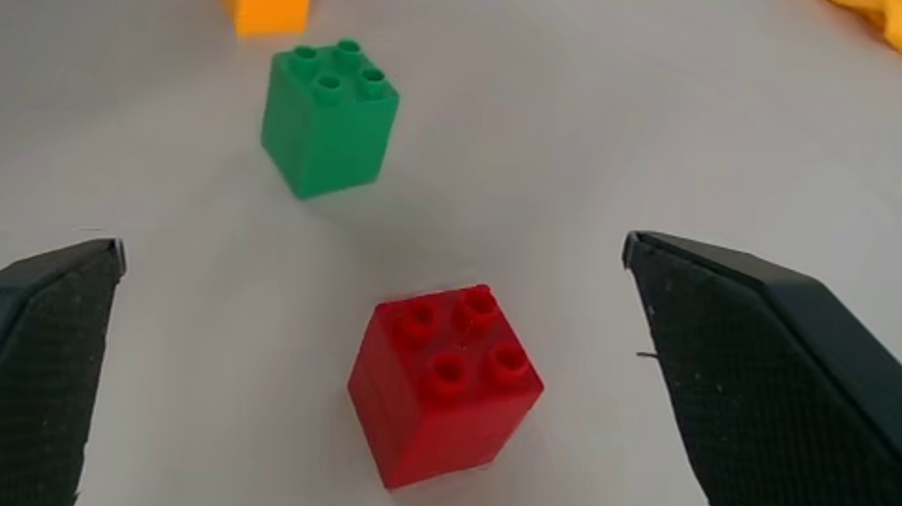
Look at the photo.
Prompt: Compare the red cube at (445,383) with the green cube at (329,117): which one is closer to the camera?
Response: red cube

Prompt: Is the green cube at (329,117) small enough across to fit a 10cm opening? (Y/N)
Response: Y.

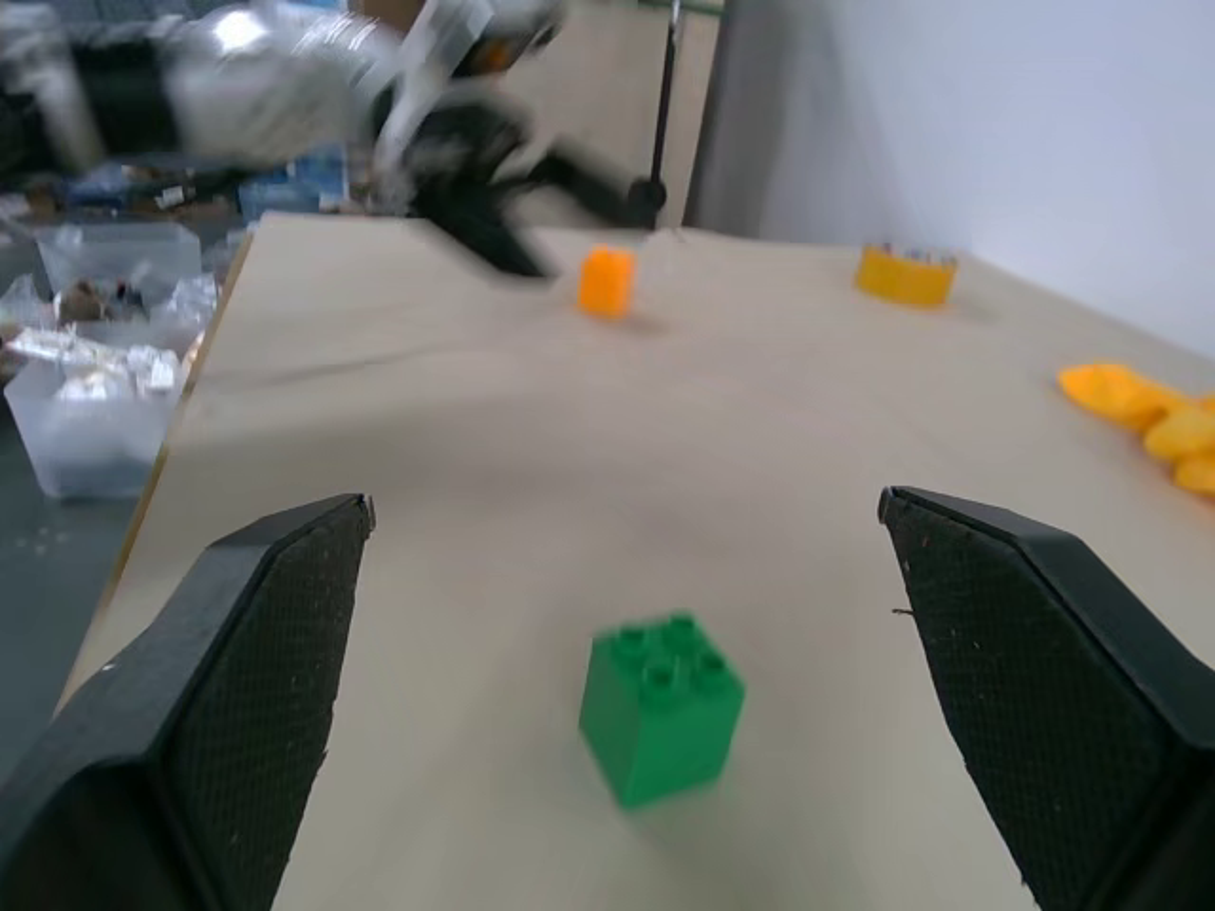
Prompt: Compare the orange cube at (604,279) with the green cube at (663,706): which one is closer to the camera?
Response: green cube

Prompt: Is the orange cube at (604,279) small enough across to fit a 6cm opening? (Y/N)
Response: Y.

